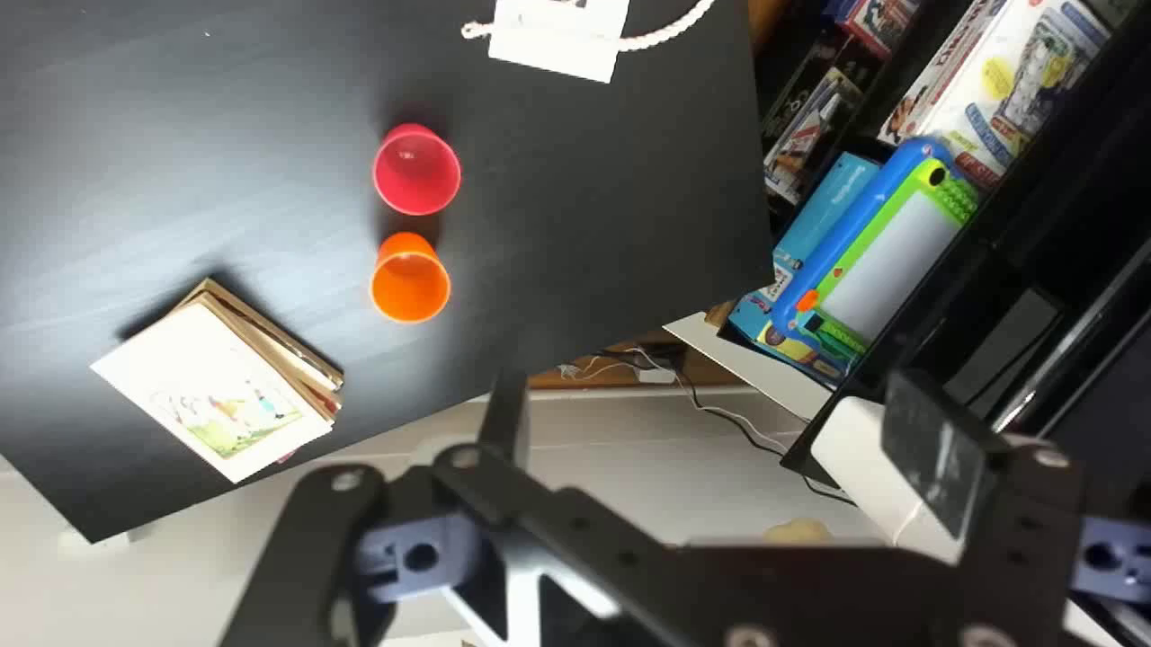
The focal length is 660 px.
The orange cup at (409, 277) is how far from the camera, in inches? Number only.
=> 27.6
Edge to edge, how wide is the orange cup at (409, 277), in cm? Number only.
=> 8.0
